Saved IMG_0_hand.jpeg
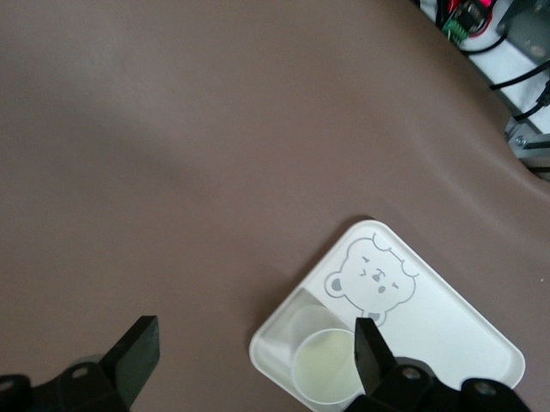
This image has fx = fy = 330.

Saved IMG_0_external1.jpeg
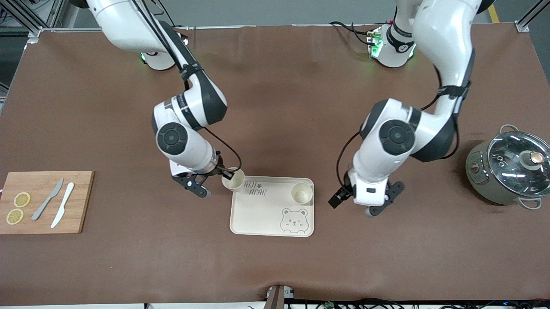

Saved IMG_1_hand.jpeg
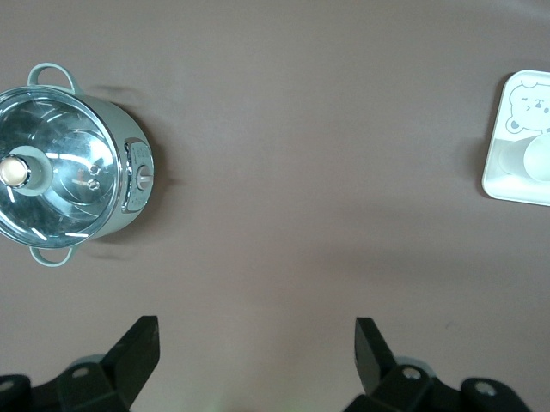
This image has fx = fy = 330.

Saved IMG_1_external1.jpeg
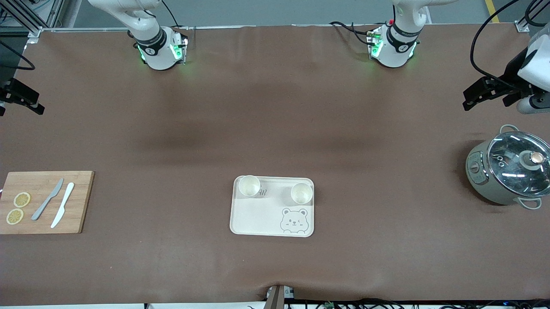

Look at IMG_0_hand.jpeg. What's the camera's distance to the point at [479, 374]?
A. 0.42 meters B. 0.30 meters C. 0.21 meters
A.

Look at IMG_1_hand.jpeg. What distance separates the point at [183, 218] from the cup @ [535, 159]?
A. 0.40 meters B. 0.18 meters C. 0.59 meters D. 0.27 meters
C.

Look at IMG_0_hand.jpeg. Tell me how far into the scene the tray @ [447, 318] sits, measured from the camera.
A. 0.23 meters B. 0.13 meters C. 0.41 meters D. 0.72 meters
C.

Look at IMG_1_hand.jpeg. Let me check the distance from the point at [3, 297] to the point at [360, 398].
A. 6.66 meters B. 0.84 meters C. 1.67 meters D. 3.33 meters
B.

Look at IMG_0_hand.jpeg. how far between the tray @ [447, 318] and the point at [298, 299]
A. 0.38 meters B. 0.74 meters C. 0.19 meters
C.

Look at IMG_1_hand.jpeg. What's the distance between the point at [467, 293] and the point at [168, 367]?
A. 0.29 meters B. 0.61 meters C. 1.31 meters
B.

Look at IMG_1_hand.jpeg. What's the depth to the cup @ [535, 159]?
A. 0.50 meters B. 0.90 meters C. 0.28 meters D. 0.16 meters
A.

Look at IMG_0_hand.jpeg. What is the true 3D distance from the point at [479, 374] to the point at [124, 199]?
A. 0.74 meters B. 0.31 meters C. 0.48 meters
C.

